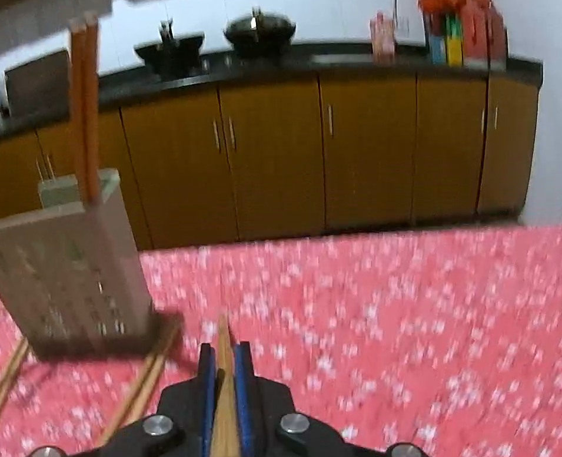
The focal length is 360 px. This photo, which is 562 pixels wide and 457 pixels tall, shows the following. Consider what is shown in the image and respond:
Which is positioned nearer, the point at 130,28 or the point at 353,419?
the point at 353,419

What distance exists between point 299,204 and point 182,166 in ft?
1.636

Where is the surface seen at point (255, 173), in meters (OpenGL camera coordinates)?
(-0.098, 0.216, -1.409)

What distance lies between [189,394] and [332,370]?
198 millimetres

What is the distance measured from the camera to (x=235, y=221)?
4.904 ft

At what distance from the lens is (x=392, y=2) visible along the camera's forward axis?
163.6 centimetres

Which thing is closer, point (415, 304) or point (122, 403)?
point (122, 403)

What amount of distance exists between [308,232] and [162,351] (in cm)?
131.7

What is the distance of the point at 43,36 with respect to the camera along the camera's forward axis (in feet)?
4.729

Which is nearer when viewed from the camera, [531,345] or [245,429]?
[245,429]

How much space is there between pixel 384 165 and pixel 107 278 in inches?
54.39

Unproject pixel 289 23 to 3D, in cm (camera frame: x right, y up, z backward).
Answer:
(6.8, 87.4, -136.7)

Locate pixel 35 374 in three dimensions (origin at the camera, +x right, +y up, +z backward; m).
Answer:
(-0.215, -0.127, -0.246)

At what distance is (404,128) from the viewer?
1.398 metres

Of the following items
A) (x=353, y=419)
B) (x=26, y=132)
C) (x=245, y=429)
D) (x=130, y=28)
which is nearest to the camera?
(x=245, y=429)

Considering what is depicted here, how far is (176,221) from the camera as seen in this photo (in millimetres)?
1456

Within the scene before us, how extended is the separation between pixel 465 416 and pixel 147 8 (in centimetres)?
196.1

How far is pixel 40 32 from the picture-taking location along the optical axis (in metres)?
1.424

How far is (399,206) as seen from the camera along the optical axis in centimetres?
156.4

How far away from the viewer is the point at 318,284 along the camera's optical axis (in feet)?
1.156

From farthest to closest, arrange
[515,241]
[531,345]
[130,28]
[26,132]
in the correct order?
[130,28], [26,132], [515,241], [531,345]

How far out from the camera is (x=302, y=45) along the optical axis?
1.692 meters

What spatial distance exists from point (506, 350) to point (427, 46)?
1945 millimetres
